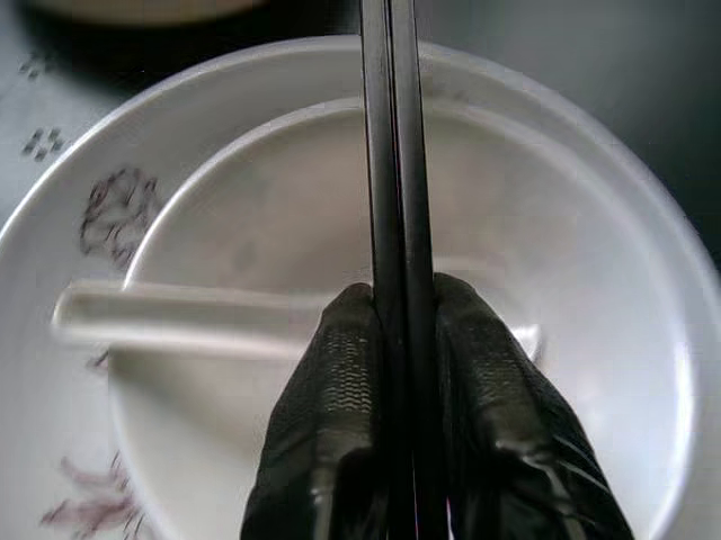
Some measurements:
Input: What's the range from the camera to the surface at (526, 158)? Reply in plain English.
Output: The depth is 129 mm.
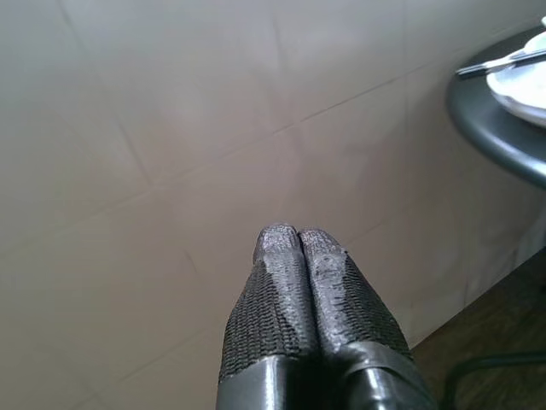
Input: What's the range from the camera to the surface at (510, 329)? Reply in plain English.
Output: The depth is 847 mm.
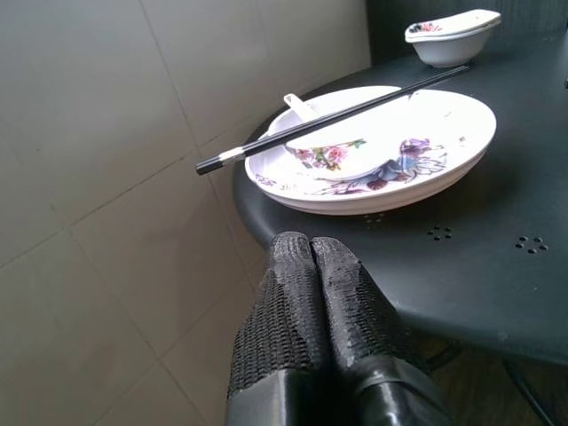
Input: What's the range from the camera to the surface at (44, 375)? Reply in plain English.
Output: The depth is 407 mm.
